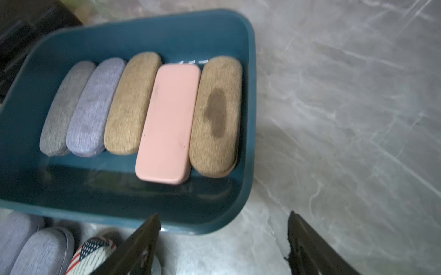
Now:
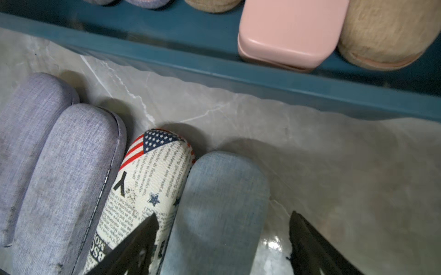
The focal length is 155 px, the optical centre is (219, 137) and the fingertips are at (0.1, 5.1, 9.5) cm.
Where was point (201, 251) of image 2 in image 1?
out of view
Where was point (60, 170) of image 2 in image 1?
out of view
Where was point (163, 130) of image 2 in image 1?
[96, 238]
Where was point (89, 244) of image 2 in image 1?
out of view
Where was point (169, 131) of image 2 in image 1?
[100, 238]
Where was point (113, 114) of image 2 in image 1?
[64, 233]
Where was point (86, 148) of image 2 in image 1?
[40, 266]
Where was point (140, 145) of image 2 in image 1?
[78, 255]
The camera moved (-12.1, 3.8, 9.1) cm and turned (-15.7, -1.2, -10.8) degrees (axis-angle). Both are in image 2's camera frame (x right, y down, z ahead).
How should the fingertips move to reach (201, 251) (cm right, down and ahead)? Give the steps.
Match in image 1: out of view, so can't triangulate
Estimated depth ≈ 10.2 cm
Right of the camera ≈ -1.2 cm
Down from the camera ≈ 7.0 cm
Offset = (right, down, depth) − fingertips = (-1.2, 7.0, 10.2) − (0.1, 5.1, 9.5) = (-1.3, 1.9, 0.7) cm
Between the fingers? no
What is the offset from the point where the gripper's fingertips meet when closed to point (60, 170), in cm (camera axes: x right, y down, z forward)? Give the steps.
Match in image 1: out of view, so can't triangulate
Estimated depth ≈ 12.6 cm
Right of the camera ≈ -12.9 cm
Down from the camera ≈ 2.5 cm
Offset = (right, down, depth) − fingertips = (-12.9, 2.5, 12.6) − (0.1, 5.1, 9.5) = (-13.0, -2.6, 3.1) cm
Between the fingers? no
